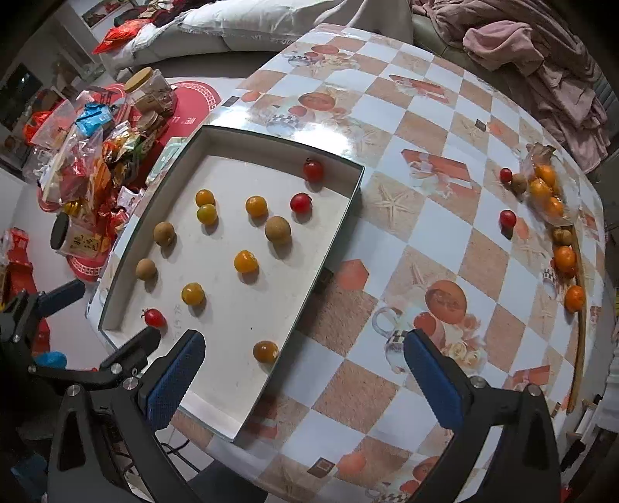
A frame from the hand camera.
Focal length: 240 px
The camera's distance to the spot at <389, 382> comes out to 20 cm.
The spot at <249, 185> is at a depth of 25 cm.
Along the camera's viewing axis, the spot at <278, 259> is 23 cm out.
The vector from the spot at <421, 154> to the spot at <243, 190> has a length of 22 cm.
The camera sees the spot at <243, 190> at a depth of 25 cm.
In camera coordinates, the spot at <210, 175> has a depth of 26 cm.
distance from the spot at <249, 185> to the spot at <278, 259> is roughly 9 cm
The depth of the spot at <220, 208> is 25 cm.
